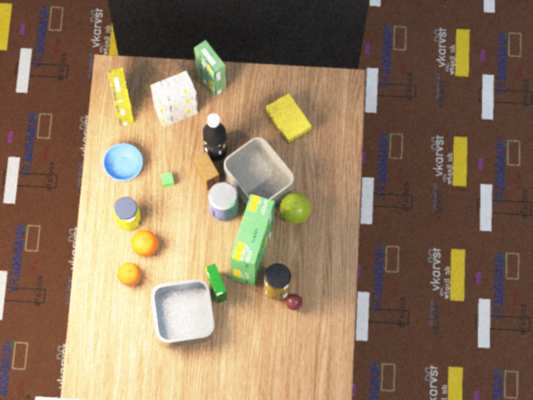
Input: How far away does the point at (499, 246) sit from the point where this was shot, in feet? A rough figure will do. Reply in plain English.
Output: The point at (499, 246) is at a depth of 16 ft.
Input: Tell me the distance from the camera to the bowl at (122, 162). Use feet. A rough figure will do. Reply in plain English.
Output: Measured from the camera, the bowl at (122, 162) is 14 ft away.
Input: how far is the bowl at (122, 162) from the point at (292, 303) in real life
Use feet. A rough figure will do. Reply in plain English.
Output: The vector from the point at (292, 303) to the bowl at (122, 162) has a length of 2 ft.
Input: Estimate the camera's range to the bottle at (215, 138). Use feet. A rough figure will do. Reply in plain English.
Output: The bottle at (215, 138) sits 14 ft from the camera.
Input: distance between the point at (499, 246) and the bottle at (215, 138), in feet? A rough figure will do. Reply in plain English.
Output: The actual distance between the point at (499, 246) and the bottle at (215, 138) is close to 4 ft.
